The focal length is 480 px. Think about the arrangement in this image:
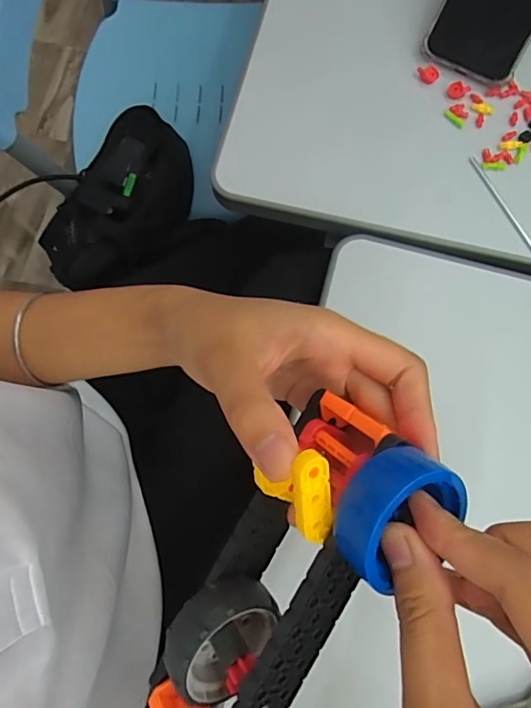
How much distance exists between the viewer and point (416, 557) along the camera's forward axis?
0.17 m

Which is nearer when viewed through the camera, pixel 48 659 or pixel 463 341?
pixel 48 659

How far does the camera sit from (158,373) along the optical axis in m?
0.46

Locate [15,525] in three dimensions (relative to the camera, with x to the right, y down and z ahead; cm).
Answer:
(-11.0, 7.4, 22.8)

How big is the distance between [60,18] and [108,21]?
628 mm

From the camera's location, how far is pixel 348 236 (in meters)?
0.37

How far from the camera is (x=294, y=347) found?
21.7 cm

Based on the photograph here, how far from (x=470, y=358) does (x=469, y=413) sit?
43 mm

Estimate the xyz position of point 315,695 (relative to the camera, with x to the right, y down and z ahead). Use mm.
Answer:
(32, 210, 314)

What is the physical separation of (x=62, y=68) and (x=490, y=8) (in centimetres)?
112.6

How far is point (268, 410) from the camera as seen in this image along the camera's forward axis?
18.1 cm

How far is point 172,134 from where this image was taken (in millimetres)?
664

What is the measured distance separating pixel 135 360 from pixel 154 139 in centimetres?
48.3

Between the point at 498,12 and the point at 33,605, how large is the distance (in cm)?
51.9

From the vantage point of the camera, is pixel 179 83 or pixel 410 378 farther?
pixel 179 83

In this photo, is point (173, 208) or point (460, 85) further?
point (173, 208)

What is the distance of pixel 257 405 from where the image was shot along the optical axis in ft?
0.60

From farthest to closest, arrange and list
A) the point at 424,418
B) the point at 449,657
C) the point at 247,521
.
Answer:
1. the point at 247,521
2. the point at 424,418
3. the point at 449,657

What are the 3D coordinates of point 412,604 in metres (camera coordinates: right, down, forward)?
(0.048, 0.081, 0.160)

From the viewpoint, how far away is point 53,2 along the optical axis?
118.4 centimetres

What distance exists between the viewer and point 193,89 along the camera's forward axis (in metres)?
0.75

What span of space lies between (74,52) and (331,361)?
132.5cm

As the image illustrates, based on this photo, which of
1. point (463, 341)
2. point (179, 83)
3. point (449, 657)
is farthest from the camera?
point (179, 83)
